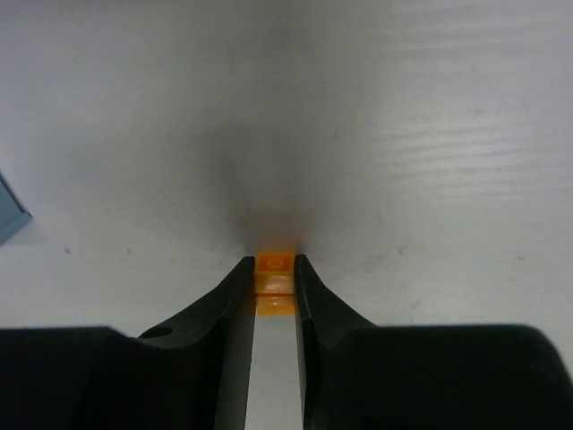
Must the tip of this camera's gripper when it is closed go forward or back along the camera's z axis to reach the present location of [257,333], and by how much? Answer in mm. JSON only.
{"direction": "forward", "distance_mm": 39}

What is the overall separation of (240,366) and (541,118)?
4.37 inches

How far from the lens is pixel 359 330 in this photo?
0.112 ft

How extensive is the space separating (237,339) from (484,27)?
0.102m

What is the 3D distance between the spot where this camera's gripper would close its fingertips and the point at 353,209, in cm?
4.1

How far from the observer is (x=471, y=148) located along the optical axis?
112mm

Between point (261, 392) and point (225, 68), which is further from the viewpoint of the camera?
point (261, 392)

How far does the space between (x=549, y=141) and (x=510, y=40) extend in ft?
0.113

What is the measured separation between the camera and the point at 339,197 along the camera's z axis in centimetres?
13.0

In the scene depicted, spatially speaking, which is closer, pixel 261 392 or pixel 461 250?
pixel 461 250

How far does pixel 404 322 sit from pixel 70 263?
16.6cm

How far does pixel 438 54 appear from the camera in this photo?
9.7cm

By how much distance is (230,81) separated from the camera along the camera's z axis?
0.110 meters

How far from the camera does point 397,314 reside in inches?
6.46

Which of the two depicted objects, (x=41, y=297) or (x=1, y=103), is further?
(x=41, y=297)

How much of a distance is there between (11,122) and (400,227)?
5.94 inches

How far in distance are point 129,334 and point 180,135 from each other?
0.139 meters

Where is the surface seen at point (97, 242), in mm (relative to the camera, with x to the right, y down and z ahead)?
(-88, 11, 162)

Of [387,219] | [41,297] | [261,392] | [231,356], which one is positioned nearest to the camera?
[231,356]

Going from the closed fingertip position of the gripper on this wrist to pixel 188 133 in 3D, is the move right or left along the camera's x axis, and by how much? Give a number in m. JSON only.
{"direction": "left", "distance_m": 0.030}

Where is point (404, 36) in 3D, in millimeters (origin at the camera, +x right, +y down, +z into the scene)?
(32, -50, 96)

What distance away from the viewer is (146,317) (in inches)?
7.61

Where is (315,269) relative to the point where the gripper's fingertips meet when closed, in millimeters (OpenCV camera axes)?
(17, 3, 4)

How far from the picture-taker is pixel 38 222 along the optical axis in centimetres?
16.0

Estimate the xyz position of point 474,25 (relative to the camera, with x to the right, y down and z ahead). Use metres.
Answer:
(0.049, -0.051, 0.092)

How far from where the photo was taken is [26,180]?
0.478 ft

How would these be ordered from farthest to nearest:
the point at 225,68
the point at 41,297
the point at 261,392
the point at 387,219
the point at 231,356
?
1. the point at 261,392
2. the point at 41,297
3. the point at 387,219
4. the point at 225,68
5. the point at 231,356
